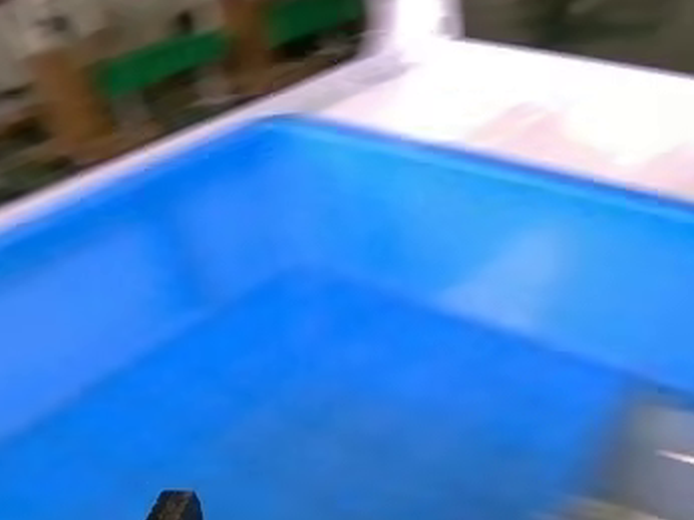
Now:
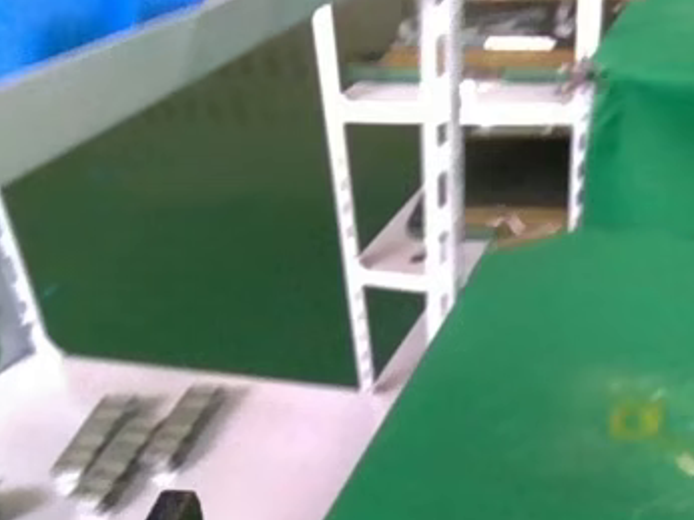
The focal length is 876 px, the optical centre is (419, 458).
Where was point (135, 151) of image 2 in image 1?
hidden
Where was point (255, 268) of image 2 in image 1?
hidden
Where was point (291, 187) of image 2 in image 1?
hidden
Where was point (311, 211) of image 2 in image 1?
out of view
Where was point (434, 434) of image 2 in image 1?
out of view
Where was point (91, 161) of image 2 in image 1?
hidden
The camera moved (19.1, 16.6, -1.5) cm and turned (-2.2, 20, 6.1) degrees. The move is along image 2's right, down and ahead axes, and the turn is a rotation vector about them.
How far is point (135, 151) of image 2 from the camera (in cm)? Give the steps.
Match in image 1: hidden, so can't triangulate
Depth by eye ≈ 352.5 cm
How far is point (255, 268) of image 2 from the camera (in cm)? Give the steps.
Match in image 1: hidden, so can't triangulate
Depth by eye ≈ 263.1 cm
